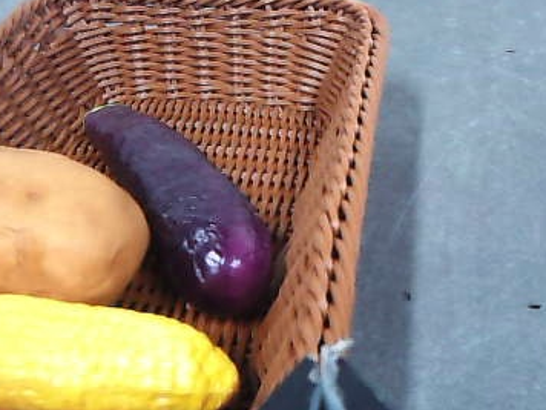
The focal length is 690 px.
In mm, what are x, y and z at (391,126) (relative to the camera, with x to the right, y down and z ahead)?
(67, -45, 391)

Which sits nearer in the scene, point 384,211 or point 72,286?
point 72,286

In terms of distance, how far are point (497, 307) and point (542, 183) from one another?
0.095m

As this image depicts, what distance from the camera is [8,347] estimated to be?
209mm

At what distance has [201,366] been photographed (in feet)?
0.692

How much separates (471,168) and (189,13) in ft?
0.564

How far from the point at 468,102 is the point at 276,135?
123 millimetres

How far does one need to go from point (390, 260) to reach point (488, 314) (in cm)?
5.0

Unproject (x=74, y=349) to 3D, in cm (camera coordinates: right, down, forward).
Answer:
(-5.8, 4.3, 20.9)

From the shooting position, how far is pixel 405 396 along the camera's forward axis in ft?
0.812

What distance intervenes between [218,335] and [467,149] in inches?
7.22

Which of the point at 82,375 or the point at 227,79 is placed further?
the point at 227,79

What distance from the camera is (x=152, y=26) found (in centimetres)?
38.9

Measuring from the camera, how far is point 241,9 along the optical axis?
377mm

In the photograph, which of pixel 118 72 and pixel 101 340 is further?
pixel 118 72

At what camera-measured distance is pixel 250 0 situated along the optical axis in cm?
37.5

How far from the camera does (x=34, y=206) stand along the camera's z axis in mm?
233

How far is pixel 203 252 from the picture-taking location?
0.246 meters

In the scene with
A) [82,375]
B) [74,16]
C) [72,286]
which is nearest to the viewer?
[82,375]

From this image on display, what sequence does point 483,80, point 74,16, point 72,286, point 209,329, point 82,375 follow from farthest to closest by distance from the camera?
point 483,80, point 74,16, point 209,329, point 72,286, point 82,375

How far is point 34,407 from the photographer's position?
205 millimetres

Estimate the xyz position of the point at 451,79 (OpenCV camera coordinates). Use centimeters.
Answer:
(11.2, -7.9, 43.1)

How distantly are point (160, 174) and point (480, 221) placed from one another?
15.1 centimetres
